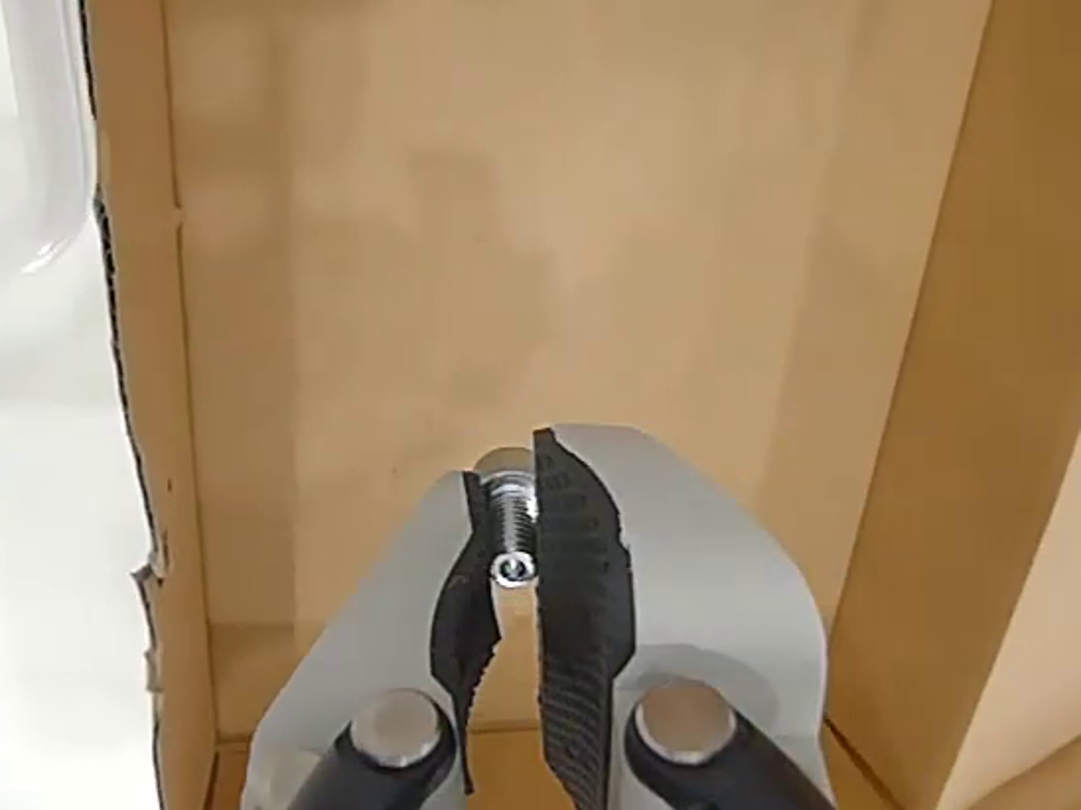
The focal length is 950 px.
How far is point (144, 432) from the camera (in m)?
0.190
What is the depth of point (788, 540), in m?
0.304
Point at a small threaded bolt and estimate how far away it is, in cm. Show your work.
Pixel: (505, 475)
Edge pixels: (501, 450), (523, 586)
Span in pixels = sqrt((523 - 501)**2 + (586 - 450)**2) = 138 px
True span ~ 1.9 cm
Distance = focal length * true span / span in pixels = 950 * 1.9 / 138 = 13.1 cm
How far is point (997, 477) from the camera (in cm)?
25.3
